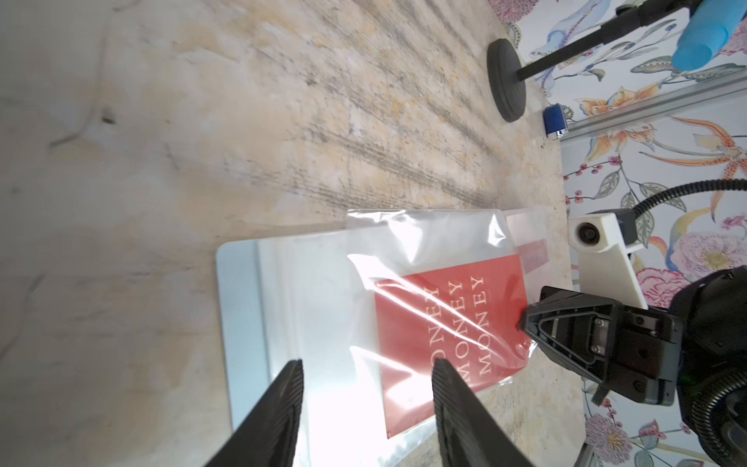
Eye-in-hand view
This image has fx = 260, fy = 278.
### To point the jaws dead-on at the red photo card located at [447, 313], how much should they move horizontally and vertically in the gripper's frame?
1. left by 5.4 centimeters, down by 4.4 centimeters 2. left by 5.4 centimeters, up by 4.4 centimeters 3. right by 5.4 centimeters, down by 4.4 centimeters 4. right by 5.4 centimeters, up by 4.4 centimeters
3

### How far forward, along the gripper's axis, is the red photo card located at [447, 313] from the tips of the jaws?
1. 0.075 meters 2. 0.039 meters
1

